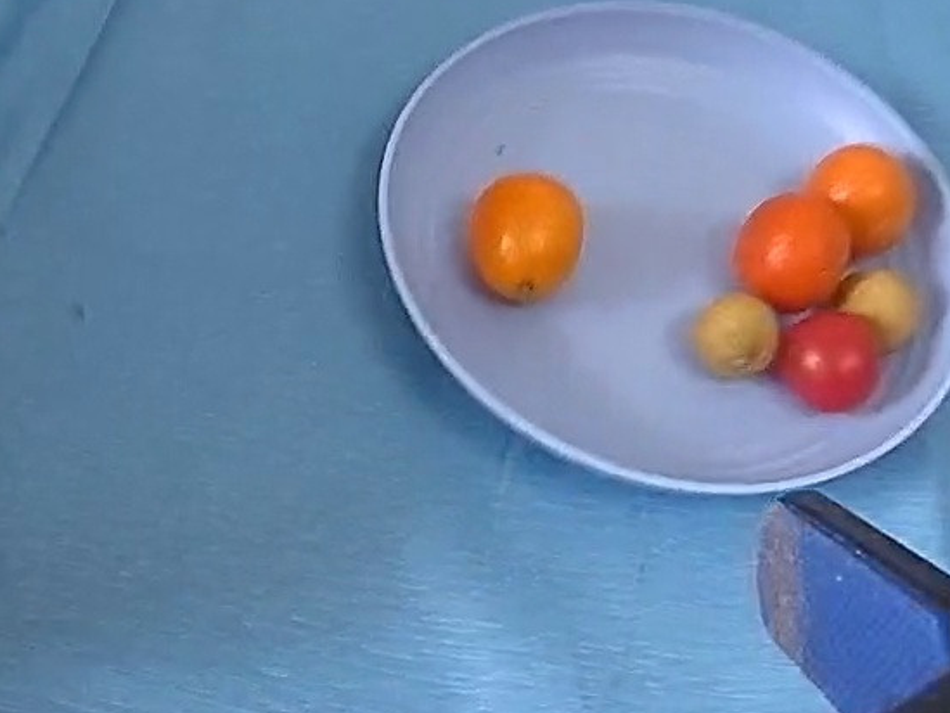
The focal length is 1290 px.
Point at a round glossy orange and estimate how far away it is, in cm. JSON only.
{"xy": [523, 225], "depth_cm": 38.3}
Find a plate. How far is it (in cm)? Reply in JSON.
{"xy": [667, 116], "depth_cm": 44.9}
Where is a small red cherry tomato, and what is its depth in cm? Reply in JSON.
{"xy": [831, 359], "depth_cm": 36.4}
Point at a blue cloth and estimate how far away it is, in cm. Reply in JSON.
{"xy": [255, 592], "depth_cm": 33.8}
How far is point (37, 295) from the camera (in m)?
0.40
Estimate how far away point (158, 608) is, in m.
0.34
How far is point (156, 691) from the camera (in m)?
0.32
